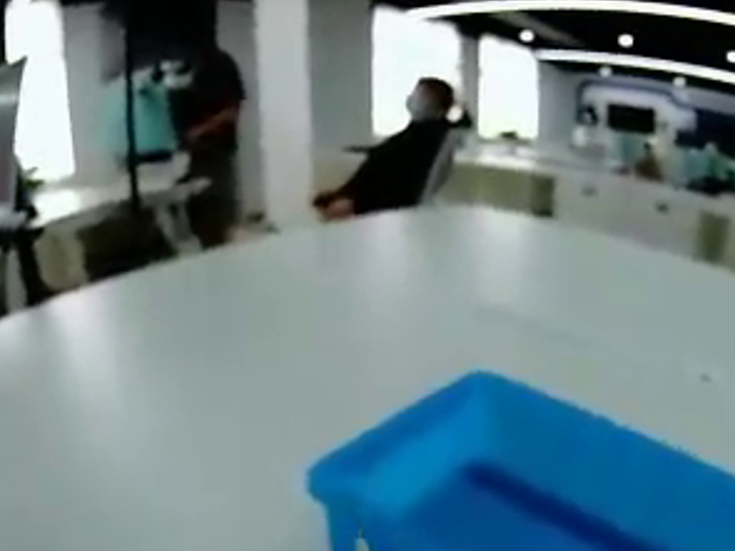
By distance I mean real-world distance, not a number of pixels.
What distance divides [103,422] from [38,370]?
152 millimetres

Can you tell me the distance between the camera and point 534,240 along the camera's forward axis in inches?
33.35

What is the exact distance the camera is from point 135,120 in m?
1.619

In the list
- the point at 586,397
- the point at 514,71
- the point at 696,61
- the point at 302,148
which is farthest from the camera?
the point at 514,71

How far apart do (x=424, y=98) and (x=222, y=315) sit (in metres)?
1.568

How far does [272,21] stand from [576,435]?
397.2cm

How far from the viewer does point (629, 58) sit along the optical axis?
4.830m

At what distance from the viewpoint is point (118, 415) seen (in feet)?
1.089

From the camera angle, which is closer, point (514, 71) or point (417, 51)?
point (417, 51)

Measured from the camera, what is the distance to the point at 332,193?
1948 millimetres

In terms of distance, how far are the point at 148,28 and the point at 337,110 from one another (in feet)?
7.969

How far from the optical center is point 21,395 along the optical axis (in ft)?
1.206

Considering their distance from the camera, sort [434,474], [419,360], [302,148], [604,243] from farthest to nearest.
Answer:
[302,148], [604,243], [419,360], [434,474]

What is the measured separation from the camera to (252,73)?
4186 millimetres

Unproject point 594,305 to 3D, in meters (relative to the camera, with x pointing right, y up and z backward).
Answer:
(0.247, -0.021, -0.545)

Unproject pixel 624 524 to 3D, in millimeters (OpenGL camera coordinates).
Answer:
(123, -109, -206)

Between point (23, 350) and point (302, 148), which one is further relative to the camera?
point (302, 148)

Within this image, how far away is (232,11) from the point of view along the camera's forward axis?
3.912 metres

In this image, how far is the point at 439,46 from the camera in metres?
5.072

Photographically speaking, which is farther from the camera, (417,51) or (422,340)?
(417,51)

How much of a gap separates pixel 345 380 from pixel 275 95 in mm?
3793

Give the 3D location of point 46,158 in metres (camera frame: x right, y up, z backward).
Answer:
(-2.327, 1.048, -3.390)

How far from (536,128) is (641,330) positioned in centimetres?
589.0
